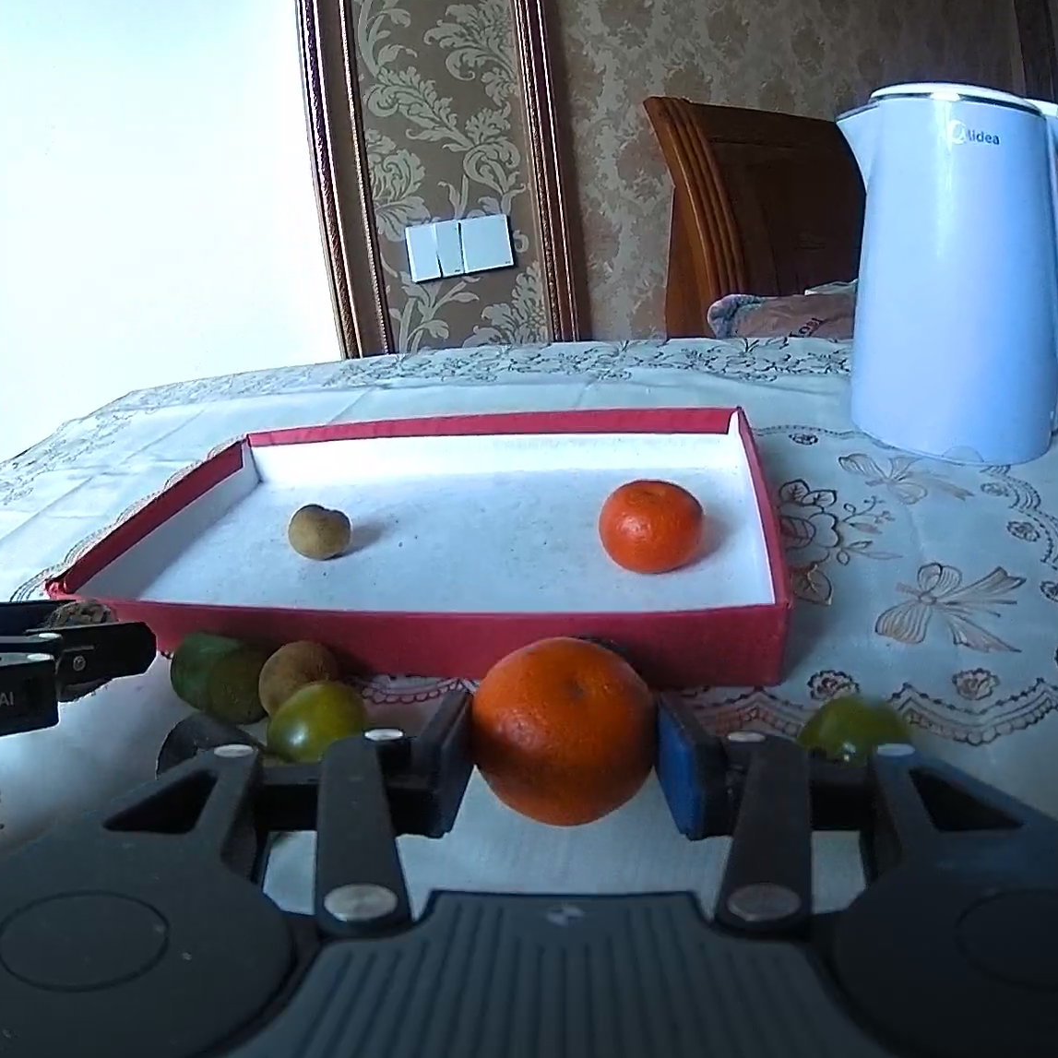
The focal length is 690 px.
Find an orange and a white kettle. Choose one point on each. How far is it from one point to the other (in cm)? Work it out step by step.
Orange: pixel (560, 713), depth ≈ 12.0 cm
White kettle: pixel (969, 335), depth ≈ 34.1 cm
Offset across the image ≈ 28.3 cm
Depth offset = 34.1 − 12.0 = 22.1 cm
Distance = √(offset across the image² + depth offset²) = √(28.3² + 22.1²) = 35.9 cm
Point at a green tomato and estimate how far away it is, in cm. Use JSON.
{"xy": [851, 726], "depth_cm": 16.4}
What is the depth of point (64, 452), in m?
0.610
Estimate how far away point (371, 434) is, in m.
0.403
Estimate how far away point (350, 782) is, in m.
0.081
